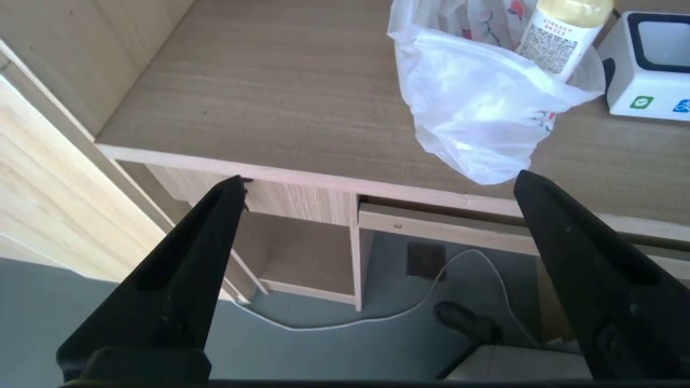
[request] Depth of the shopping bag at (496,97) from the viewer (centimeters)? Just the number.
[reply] 31.8
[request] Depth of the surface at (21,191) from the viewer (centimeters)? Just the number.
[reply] 53.5
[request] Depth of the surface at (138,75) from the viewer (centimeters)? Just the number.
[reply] 47.3
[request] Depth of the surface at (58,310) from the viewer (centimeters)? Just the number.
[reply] 103.3
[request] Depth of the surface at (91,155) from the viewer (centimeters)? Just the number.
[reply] 42.8
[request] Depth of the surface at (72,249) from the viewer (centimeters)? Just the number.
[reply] 76.7
